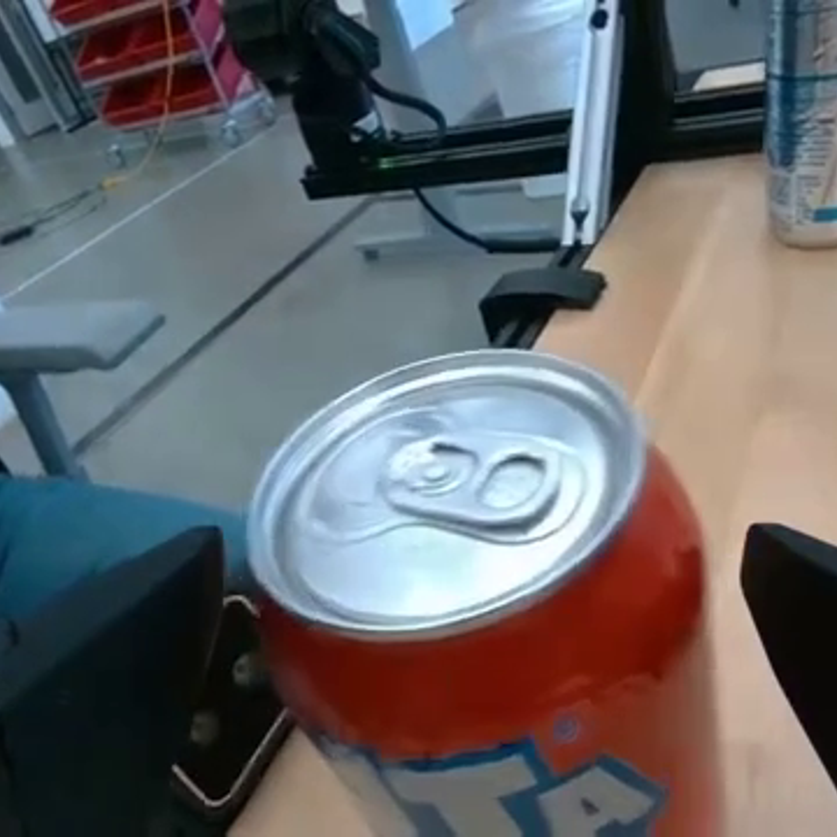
Query: Suppose someone insists the red can at column 477, row 545 is not farther from the camera than the slim blue-topped can at column 833, row 68. Are they right or wrong?
Result: right
Query: If the red can at column 477, row 545 were nudged slightly to the right from the camera's view, would the red can at column 477, row 545 and the slim blue-topped can at column 833, row 68 end up closer together or further apart?
Result: closer together
Query: If the image were mirrored left-to-right, which side would the red can at column 477, row 545 be on relative to the slim blue-topped can at column 833, row 68, left or right?
Result: right
Query: Considering only the slim blue-topped can at column 833, row 68 and the red can at column 477, row 545, is the slim blue-topped can at column 833, row 68 in the background or the foreground?
Result: the background
